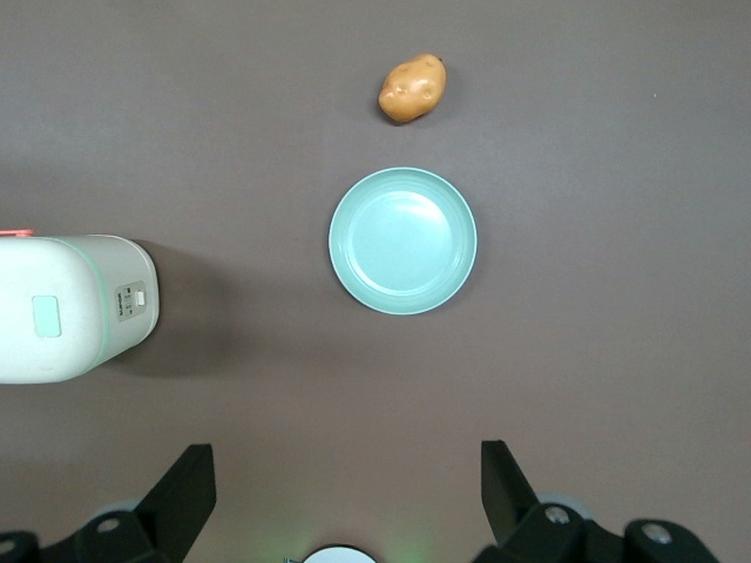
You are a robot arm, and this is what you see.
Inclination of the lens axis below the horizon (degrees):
82°
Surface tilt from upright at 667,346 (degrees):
90°
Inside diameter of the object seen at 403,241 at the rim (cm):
18.3 cm
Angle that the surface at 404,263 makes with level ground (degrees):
1°
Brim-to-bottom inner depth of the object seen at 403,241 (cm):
1.4 cm
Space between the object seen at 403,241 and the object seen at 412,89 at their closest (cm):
5.5 cm
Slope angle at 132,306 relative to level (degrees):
87°
